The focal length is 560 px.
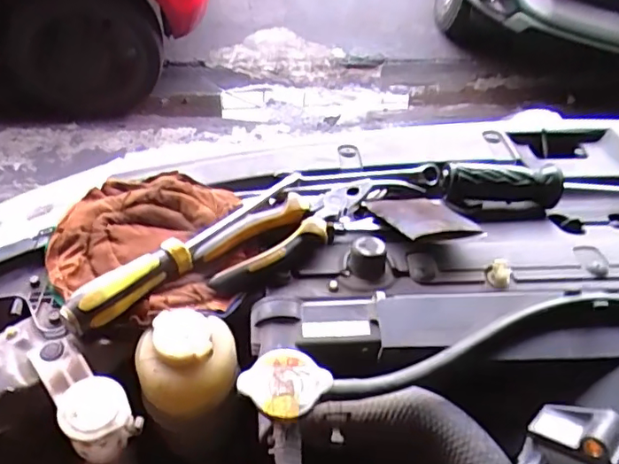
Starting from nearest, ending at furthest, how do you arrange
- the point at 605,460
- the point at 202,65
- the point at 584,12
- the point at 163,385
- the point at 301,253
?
the point at 605,460
the point at 163,385
the point at 301,253
the point at 584,12
the point at 202,65

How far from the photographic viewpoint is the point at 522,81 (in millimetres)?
2671

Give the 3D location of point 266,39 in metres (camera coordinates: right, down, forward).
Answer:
(-0.196, -0.880, 2.564)

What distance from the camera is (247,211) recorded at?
1.651 feet

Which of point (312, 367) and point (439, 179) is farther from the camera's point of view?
point (439, 179)

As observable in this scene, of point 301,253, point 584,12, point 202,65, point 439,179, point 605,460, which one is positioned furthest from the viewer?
point 202,65

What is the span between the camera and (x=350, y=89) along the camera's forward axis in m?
2.65

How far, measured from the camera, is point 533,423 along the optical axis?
372 millimetres

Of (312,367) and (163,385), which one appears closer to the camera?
(312,367)

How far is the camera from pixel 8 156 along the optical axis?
2137 mm

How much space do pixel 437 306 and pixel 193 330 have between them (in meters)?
0.18

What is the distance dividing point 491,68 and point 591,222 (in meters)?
2.29

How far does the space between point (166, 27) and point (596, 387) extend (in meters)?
2.15

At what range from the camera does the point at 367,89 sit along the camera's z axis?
263.6 centimetres

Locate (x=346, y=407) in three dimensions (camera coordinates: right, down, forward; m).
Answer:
(0.024, 0.113, 0.364)

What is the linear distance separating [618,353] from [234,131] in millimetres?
2178

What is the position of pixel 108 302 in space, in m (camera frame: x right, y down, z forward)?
(-0.147, 0.051, 0.402)

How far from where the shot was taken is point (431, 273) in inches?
18.69

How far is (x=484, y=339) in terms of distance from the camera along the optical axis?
0.40m

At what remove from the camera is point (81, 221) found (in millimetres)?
471

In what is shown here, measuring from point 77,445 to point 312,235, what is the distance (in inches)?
9.34

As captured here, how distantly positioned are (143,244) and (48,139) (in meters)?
1.97

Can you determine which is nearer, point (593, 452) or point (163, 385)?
point (593, 452)
